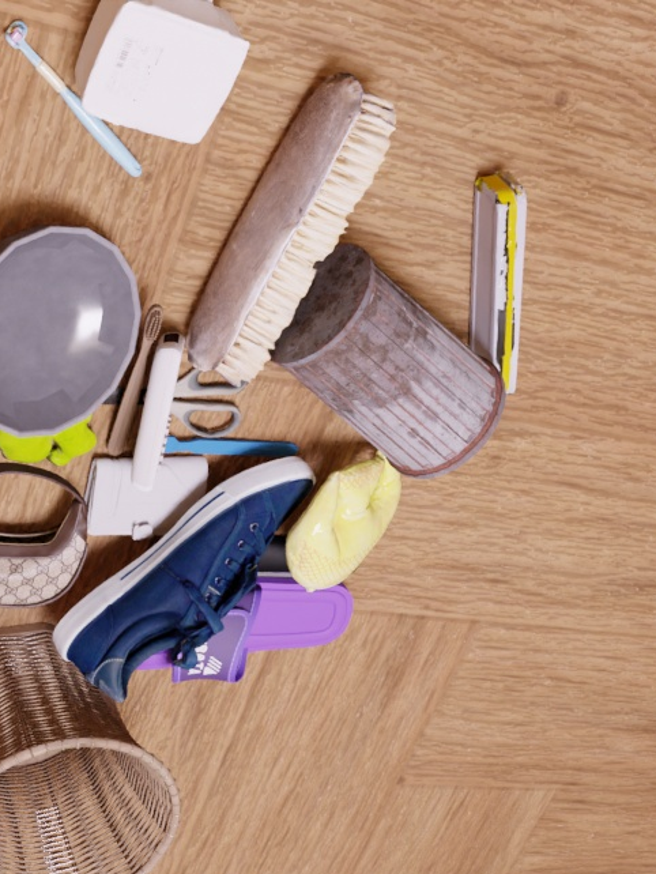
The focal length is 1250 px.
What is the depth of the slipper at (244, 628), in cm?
126.2
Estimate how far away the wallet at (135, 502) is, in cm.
117.4
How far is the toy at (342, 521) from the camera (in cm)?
121.4
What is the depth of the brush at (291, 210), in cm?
104.0
